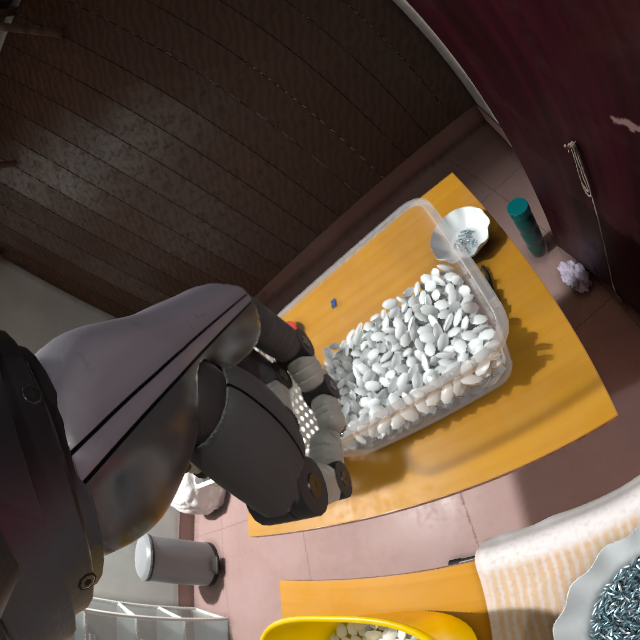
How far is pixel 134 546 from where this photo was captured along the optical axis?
1266 mm

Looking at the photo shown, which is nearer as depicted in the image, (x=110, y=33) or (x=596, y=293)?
(x=596, y=293)

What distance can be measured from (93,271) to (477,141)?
2152mm

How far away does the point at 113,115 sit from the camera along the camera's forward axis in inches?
41.03

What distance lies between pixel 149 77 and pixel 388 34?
96.0 cm

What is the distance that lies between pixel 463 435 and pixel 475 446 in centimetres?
1.9

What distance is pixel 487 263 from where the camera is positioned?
367 millimetres

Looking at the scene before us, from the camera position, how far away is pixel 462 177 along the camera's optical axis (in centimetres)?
119.1

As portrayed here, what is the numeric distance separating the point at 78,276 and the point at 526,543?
226.0 cm

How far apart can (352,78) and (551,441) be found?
4.480ft

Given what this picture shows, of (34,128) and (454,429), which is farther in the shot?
(34,128)

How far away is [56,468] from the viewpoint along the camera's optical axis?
32 mm

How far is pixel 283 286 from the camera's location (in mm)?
1905

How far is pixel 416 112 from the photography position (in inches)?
46.94

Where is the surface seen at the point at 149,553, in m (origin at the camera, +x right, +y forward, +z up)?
(-0.757, 1.080, -1.036)

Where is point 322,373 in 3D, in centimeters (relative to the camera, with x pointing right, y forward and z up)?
(0.1, 16.0, -2.6)

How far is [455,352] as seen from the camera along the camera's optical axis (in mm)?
316

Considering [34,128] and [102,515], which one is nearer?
[102,515]

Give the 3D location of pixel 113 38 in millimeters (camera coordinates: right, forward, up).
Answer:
(-816, 788, 1112)

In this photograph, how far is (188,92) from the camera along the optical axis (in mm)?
1045

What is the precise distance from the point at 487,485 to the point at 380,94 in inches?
55.92

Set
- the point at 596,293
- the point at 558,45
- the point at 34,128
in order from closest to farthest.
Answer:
the point at 558,45 < the point at 596,293 < the point at 34,128

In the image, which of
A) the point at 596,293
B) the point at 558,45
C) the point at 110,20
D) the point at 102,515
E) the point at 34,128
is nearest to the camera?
the point at 102,515
